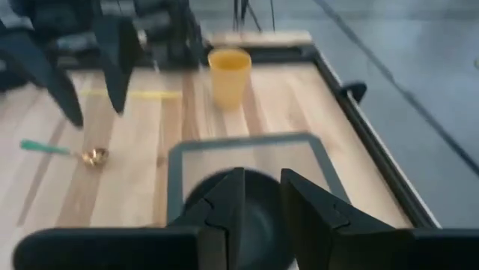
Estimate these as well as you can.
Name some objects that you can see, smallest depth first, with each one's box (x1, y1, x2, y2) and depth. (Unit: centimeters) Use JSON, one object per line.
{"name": "black bowl", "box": [184, 170, 294, 270], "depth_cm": 30.7}
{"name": "spoon with green handle", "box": [20, 140, 109, 166], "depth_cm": 41.6}
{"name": "yellow cup", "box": [208, 49, 251, 110], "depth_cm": 48.2}
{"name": "yellow strip", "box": [79, 90, 182, 100], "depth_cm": 52.9}

